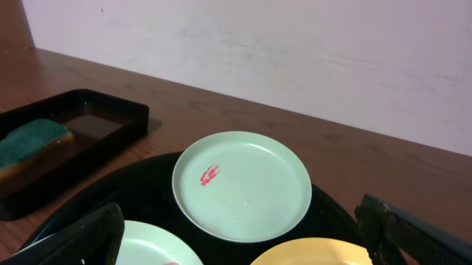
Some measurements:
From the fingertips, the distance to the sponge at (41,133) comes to 396 millimetres.
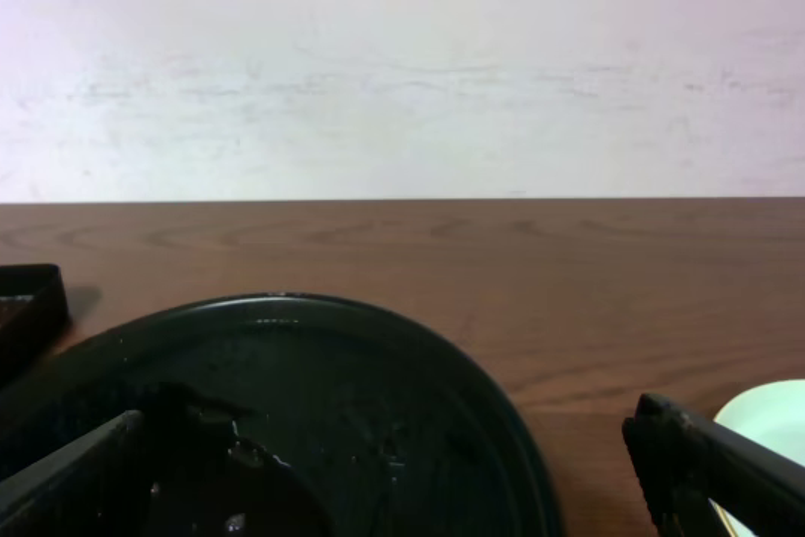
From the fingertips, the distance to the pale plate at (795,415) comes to 319 millimetres.
